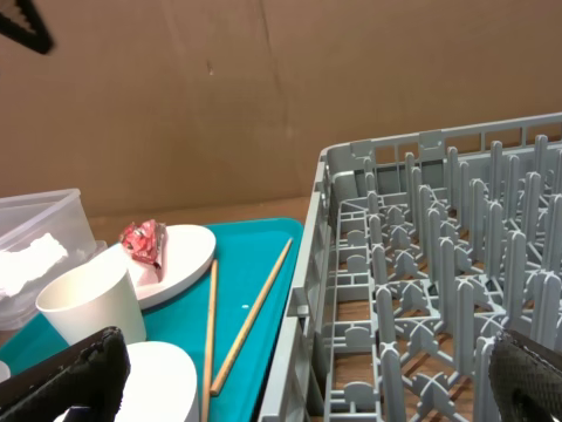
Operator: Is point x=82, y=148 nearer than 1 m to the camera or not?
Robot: yes
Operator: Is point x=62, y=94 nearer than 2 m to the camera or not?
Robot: yes
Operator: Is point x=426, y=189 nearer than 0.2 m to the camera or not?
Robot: no
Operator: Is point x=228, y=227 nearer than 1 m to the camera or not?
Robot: yes
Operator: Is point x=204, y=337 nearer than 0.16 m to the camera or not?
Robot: no
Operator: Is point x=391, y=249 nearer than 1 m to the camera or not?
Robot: yes
